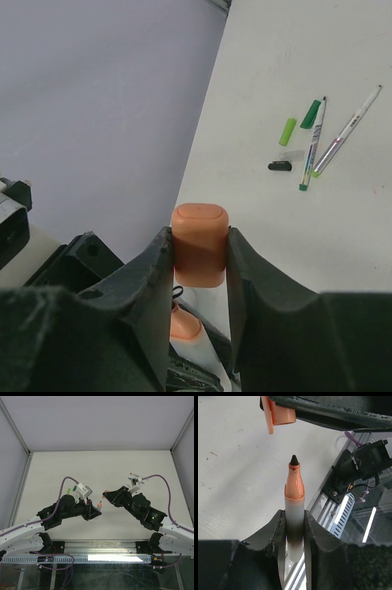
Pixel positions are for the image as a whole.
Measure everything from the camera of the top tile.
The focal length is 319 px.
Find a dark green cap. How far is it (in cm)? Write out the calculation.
Position in the image: (311, 113)
Edges: (304, 128), (318, 101)
Apparent size = √((318 - 304)² + (128 - 101)²) = 30 px
True size ≈ 4.1 cm
Distance from the camera = focal length × true size / apparent size = 319 × 4.1 / 30 = 43.6 cm
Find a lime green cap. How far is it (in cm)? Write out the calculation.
Position in the image: (287, 130)
Edges: (281, 144), (293, 117)
Apparent size = √((293 - 281)² + (144 - 117)²) = 30 px
True size ≈ 4.3 cm
Distance from the camera = focal length × true size / apparent size = 319 × 4.3 / 30 = 45.7 cm
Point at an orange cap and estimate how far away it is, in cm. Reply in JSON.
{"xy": [201, 246], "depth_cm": 13.2}
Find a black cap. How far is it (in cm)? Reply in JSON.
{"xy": [279, 166], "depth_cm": 46.8}
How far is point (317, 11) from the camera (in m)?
0.496
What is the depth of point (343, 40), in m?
0.437
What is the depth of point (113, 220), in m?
0.770
